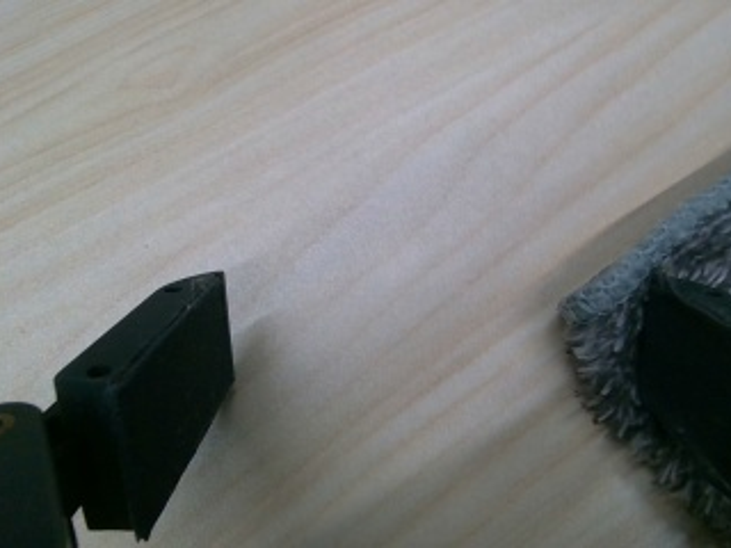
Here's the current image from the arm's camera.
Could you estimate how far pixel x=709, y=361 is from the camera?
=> 0.070 m from the camera.
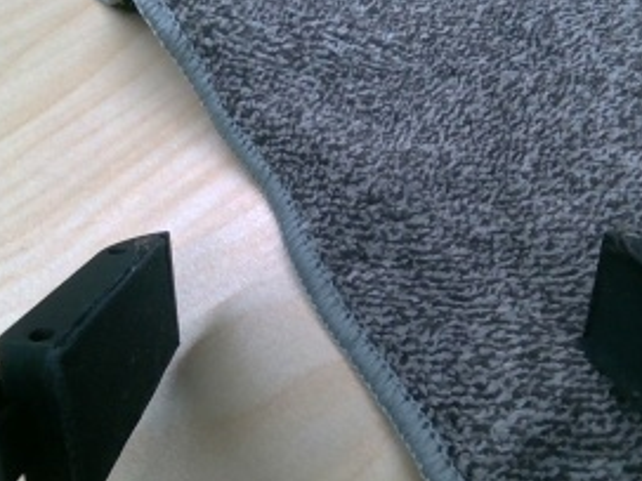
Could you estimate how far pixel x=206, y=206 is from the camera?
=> 0.118 m from the camera.
